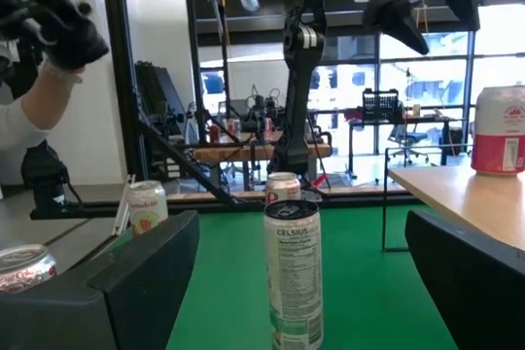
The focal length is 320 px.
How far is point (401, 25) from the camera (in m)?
0.434
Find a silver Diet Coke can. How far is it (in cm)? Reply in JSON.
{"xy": [15, 268], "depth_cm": 30.5}
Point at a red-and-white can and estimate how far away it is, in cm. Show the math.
Location: (147, 198)
Endpoints: (130, 209), (166, 204)
Size in the image = √((166 - 130)² + (209 - 204)²) = 36 px
Physical size ≈ 5.6 cm
Distance = focal length × physical size / size in the image = 320 × 5.6 / 36 = 49.8 cm
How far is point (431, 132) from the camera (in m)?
3.964
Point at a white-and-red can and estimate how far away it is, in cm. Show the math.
Location: (506, 101)
Endpoints: (497, 174), (506, 86)
Size in the image = √((506 - 497)² + (174 - 86)²) = 88 px
Physical size ≈ 11.6 cm
Distance = focal length × physical size / size in the image = 320 × 11.6 / 88 = 42.2 cm
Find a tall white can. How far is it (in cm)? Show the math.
Location: (292, 215)
Endpoints: (268, 276), (320, 274)
Size in the image = √((320 - 268)² + (276 - 274)²) = 52 px
Physical size ≈ 4.7 cm
Distance = focal length × physical size / size in the image = 320 × 4.7 / 52 = 28.9 cm
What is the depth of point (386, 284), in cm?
47.9
